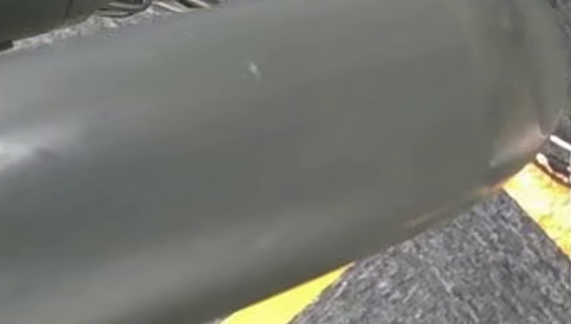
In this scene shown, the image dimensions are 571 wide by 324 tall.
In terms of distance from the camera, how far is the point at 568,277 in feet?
2.10

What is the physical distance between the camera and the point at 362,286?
719 mm

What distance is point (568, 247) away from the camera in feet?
2.12

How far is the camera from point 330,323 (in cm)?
72.6
